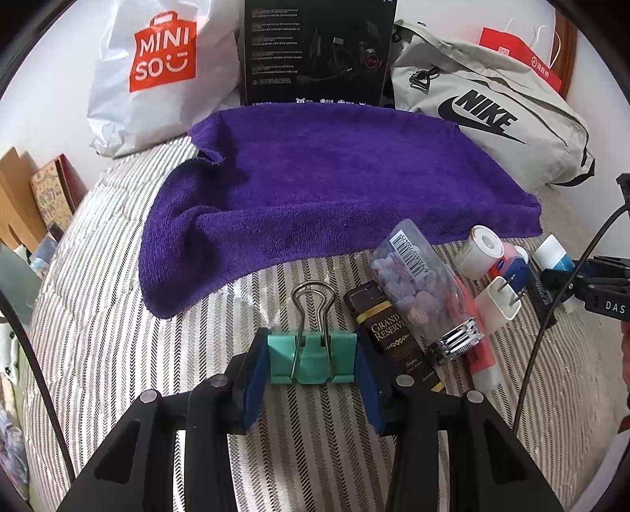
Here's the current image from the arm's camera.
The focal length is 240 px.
Is it the case that the teal binder clip at (311, 362) lies farther from the camera than the purple towel at (335, 185)? (yes/no)

no

What's the camera depth reading for pixel (301, 463)? Round it.

approx. 9 centimeters

How far back from the lens is the pink-and-blue bottle at (517, 273)? Round it.

approx. 12 centimeters

